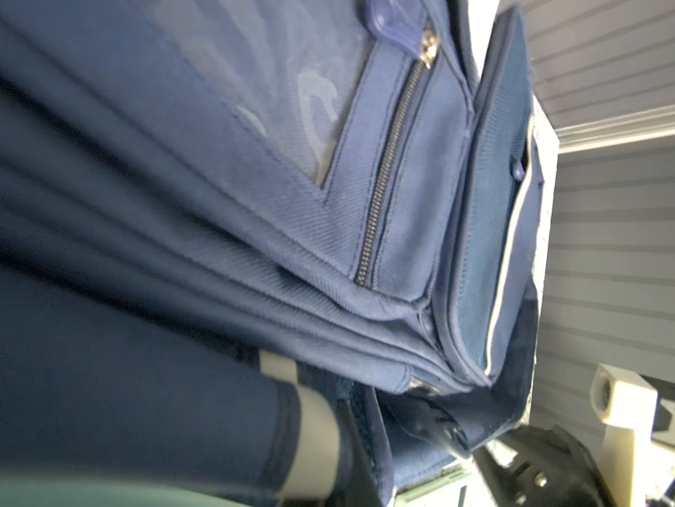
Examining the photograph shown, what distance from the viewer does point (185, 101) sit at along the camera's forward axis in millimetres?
56

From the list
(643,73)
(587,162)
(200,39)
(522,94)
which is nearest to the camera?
(200,39)

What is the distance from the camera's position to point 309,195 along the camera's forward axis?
0.259 feet

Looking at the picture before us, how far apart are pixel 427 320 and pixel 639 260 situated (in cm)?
69.3

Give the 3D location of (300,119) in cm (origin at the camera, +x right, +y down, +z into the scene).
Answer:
(-1.1, -3.6, 8.2)

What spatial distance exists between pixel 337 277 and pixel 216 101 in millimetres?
53

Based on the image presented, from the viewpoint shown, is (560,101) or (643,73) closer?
(643,73)

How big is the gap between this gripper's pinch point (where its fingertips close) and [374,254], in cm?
5.3

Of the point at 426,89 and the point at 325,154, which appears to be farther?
the point at 426,89

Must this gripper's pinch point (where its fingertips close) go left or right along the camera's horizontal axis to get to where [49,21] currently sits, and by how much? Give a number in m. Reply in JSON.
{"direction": "left", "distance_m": 0.044}

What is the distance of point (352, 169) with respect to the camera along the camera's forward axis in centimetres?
9.1

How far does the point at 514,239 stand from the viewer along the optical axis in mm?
184

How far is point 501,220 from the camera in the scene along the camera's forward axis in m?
0.168

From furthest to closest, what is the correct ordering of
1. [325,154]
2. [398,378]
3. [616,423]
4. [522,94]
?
[616,423], [522,94], [398,378], [325,154]

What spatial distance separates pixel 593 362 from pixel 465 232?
2.211 feet

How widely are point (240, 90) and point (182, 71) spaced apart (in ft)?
0.049

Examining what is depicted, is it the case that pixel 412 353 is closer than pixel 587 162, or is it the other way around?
pixel 412 353

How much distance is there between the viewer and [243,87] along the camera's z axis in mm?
68

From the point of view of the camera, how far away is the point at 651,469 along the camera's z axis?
18.6 cm

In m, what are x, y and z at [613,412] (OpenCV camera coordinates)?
(0.182, 0.099, 0.194)

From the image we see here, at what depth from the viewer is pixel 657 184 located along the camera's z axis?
0.563 m

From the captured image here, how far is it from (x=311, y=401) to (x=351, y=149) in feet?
0.228

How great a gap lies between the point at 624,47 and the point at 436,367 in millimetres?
602

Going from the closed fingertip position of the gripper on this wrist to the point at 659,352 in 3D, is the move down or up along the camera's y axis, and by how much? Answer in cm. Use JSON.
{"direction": "down", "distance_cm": 11.5}

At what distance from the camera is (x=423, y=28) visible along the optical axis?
0.369ft

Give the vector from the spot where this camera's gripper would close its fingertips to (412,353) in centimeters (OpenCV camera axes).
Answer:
(3.4, -1.3, 2.3)

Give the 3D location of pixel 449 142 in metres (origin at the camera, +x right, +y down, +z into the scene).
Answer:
(0.048, -0.045, 0.125)
